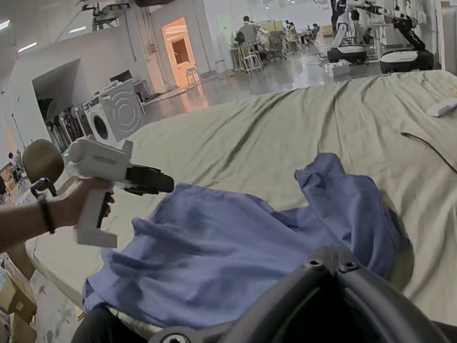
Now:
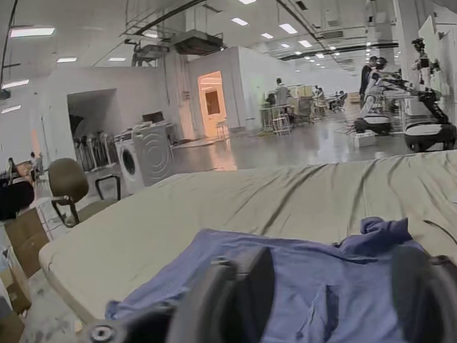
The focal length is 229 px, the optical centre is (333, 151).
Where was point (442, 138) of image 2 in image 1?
[418, 65]
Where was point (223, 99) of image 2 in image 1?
[190, 45]
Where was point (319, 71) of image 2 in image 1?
[289, 6]
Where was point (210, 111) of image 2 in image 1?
[179, 61]
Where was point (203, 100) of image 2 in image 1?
[170, 50]
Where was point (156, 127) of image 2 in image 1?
[123, 85]
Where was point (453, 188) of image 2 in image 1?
[432, 103]
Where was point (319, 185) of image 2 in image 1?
[288, 107]
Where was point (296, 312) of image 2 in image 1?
[264, 238]
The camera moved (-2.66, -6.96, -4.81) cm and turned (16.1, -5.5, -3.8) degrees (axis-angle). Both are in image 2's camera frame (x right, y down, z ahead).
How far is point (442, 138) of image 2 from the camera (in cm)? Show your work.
In image 1: (418, 65)
Lens distortion: too large to triangulate
Depth: about 273.7 cm
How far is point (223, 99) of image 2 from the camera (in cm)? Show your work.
In image 1: (190, 45)
Lens distortion: too large to triangulate
Depth: about 712.0 cm
